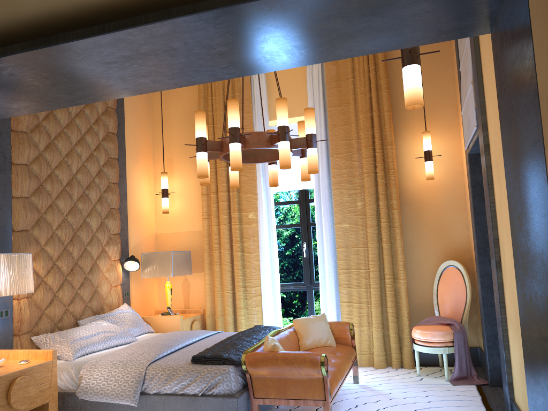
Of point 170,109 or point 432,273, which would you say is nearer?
point 432,273

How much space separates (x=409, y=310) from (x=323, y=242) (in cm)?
123

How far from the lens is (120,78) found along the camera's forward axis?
6.77ft

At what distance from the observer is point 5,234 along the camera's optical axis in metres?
3.98

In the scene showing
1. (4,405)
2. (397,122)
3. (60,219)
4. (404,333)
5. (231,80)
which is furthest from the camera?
(231,80)

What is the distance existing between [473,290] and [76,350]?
13.2ft

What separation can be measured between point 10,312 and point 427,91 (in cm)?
478

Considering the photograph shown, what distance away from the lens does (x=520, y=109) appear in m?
1.45

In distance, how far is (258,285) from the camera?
18.8 feet

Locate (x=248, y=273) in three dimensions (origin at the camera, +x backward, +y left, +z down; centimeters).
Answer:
(-579, 31, 70)

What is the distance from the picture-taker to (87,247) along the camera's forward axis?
4920mm

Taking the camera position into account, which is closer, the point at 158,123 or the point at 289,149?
the point at 289,149

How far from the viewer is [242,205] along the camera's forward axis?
586 centimetres

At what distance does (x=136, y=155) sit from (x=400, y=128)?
328 centimetres

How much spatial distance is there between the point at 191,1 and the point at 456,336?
4.05 m

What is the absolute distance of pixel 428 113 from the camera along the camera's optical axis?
543 centimetres

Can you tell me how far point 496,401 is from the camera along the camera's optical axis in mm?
3923

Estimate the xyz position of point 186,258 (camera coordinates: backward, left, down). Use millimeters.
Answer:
(-5819, 1073, 531)

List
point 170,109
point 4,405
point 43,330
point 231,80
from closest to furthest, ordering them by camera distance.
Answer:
point 4,405
point 43,330
point 231,80
point 170,109

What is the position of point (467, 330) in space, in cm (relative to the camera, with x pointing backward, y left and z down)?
(-482, -197, 117)

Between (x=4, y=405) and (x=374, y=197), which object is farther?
(x=374, y=197)

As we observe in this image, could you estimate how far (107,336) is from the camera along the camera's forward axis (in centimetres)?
436

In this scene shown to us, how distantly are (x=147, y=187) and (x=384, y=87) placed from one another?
3.24m
